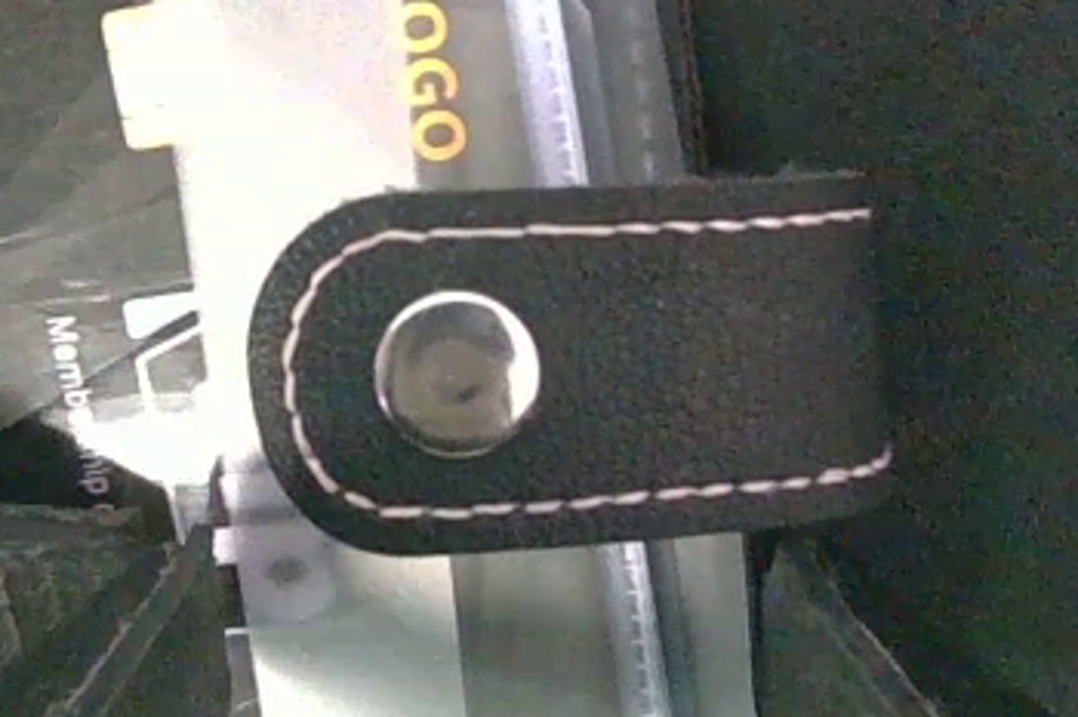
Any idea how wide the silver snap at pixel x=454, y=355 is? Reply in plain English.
That'd be about 1.0cm.
